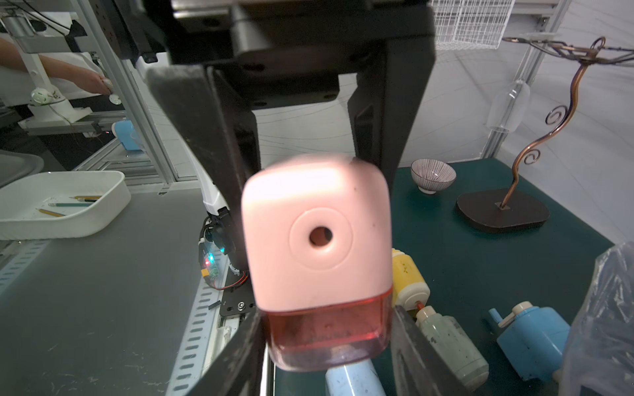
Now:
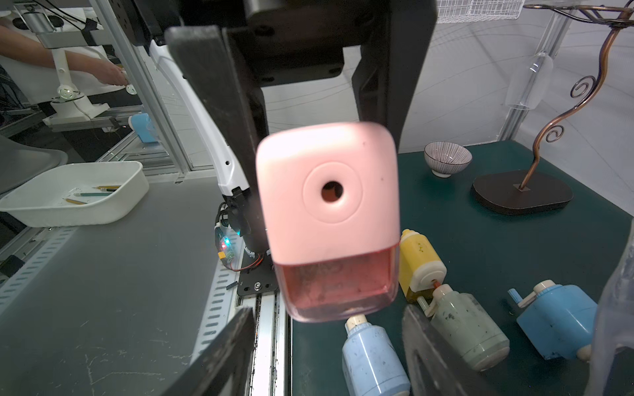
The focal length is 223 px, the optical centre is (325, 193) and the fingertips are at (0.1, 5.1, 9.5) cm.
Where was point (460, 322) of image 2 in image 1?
[442, 346]
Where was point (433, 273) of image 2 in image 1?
[417, 295]
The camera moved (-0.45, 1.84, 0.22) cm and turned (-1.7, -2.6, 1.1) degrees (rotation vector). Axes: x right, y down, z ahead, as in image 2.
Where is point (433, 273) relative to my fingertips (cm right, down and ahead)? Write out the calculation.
In image 1: (417, 295)
Lens distortion: small, but non-square pixels can throw off triangulation
Depth by eye ≈ 30.7 cm
Right of the camera ≈ 14.8 cm
Down from the camera ≈ 10.4 cm
Offset = (right, down, depth) - fingertips = (14.8, 10.4, 30.7) - (0.1, 5.1, 9.5) = (14.7, 5.3, 21.2) cm
Between the fingers? no
